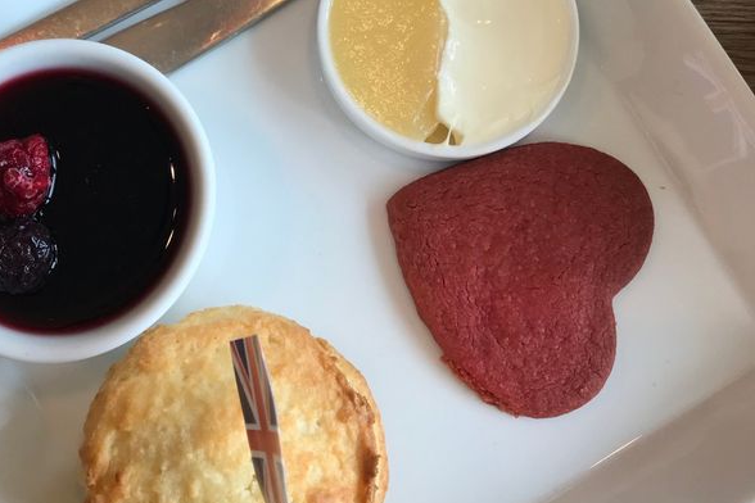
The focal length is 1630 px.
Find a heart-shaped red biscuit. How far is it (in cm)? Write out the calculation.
Location: (524, 267)
Opposite edges: (521, 413), (527, 146)
Apparent size = sqrt((527 - 521)^2 + (413 - 146)^2) = 267 px
Physical size: about 6.2 cm
Distance = focal length * physical size / apparent size = 1630 * 6.2 / 267 = 37.9 cm
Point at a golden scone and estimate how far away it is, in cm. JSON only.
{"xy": [213, 486], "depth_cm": 34.3}
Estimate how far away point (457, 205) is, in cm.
37.9
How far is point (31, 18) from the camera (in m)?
0.391
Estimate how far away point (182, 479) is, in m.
0.344
